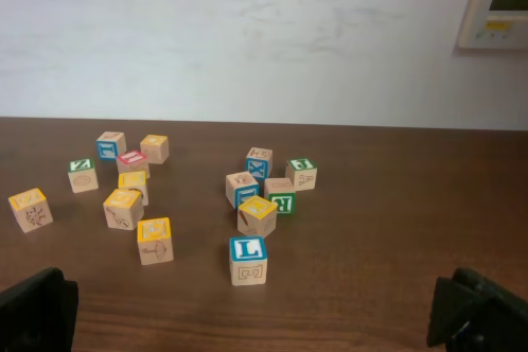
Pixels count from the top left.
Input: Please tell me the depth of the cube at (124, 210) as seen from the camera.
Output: 36.4 cm
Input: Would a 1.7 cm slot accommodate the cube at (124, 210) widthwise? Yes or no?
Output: no
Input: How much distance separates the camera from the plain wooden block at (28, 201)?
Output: 36.9 cm
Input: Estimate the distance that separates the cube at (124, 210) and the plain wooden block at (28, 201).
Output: 10.7 cm
